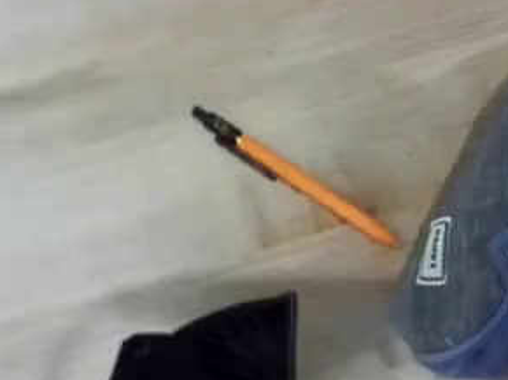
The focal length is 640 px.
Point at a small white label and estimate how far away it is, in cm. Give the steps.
Location: (435, 251)
Edge pixels: (430, 283), (436, 219)
Apparent span = √((436 - 430)² + (283 - 219)²) = 64 px
Real span ≈ 3.7 cm
Distance = focal length · real span / apparent span = 640 · 3.7 / 64 = 37.0 cm
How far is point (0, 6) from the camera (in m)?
0.388
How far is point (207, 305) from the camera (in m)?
0.373
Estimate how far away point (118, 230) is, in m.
0.375
